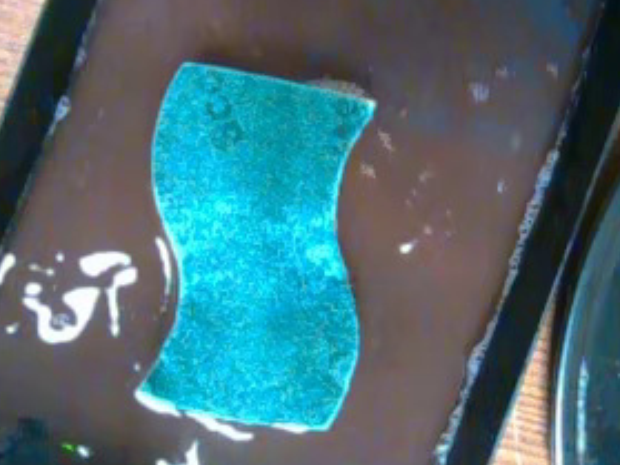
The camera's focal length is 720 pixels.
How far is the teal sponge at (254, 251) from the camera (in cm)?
26.1
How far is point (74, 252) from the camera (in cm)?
25.6
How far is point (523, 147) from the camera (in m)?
0.271
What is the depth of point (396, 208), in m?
0.267
